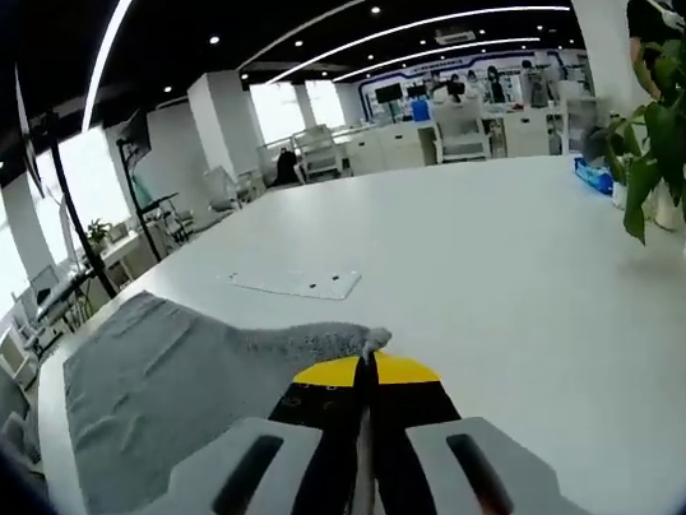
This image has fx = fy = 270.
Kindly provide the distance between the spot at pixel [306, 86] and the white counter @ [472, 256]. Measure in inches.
~252.4 in.
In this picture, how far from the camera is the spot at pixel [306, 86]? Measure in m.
~5.288 m.
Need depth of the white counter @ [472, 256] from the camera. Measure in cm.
~32.1 cm.
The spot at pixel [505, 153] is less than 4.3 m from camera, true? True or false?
True.
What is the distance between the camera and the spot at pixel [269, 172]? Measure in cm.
~294.8 cm.
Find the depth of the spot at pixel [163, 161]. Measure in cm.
~392.2 cm.
